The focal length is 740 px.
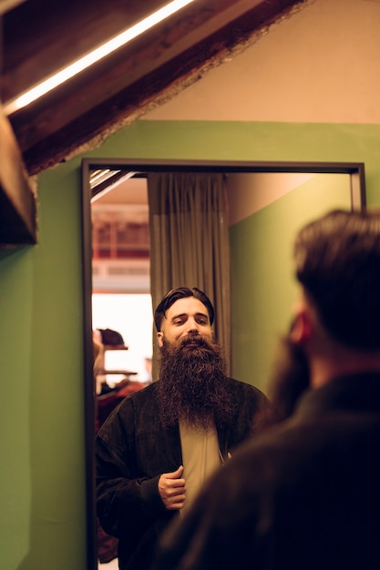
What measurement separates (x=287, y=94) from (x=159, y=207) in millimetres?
550

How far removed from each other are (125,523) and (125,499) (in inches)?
2.6

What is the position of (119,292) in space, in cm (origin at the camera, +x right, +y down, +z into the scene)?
(-19, 2, 201)

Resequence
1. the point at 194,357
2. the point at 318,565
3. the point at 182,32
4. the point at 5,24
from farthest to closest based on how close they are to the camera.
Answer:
1. the point at 194,357
2. the point at 182,32
3. the point at 5,24
4. the point at 318,565

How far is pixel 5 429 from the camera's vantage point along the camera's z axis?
205 centimetres

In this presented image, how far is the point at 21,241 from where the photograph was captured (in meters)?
2.10

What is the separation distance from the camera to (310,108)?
7.55ft

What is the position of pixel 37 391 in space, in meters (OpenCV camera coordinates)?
(-0.42, 0.30, 2.07)

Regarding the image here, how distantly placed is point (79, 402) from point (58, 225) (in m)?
0.51

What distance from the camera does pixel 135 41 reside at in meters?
1.73

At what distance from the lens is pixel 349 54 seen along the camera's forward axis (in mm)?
2350

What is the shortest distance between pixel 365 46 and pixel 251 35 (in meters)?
0.38

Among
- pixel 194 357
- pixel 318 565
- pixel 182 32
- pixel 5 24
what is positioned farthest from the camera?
pixel 194 357

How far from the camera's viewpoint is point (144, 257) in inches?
89.7

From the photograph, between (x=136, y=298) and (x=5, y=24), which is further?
(x=136, y=298)

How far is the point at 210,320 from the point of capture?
7.06 feet

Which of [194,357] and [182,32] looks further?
[194,357]

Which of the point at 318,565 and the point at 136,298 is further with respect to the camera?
the point at 136,298

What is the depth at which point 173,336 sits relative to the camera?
2.13 meters

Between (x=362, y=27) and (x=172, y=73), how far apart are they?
66cm

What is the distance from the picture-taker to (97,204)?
2.23m

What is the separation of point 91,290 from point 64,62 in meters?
0.77

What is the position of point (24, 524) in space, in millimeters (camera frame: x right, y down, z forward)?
(-453, 653, 2031)
